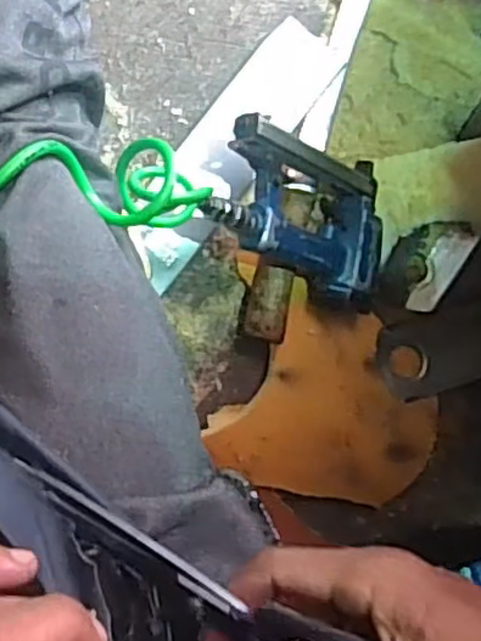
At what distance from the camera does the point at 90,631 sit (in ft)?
0.831

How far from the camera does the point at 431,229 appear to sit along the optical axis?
0.755m

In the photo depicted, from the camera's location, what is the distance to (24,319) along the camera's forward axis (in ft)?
1.328

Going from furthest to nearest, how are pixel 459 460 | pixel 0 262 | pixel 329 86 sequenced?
pixel 459 460 → pixel 329 86 → pixel 0 262

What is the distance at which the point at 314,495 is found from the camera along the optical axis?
747mm

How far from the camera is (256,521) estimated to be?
459mm

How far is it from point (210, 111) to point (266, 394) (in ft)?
0.898

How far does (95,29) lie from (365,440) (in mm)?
468

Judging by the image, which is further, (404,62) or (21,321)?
(404,62)

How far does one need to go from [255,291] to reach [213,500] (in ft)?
0.940

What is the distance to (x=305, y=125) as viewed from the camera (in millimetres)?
708

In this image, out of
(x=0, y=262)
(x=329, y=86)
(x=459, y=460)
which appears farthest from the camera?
(x=459, y=460)

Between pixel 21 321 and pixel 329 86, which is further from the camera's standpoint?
pixel 329 86

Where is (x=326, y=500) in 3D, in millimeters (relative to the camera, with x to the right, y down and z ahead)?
(78, 169, 759)

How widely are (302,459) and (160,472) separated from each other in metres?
0.326

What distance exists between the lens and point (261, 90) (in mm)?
694

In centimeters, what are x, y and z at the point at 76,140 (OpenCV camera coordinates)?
(-10.1, -11.1, 43.8)

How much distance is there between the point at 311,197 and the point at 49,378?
36.3 cm

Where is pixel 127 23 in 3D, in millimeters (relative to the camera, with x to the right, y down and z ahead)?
(-105, -277, 656)

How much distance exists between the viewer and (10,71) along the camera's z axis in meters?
0.394

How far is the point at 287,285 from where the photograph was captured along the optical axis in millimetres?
702

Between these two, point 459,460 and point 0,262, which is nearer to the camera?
point 0,262

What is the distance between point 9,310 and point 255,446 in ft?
1.213
